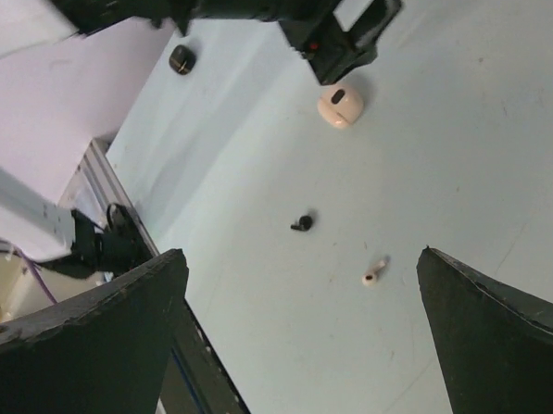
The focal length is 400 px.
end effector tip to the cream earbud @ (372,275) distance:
10.3 inches.
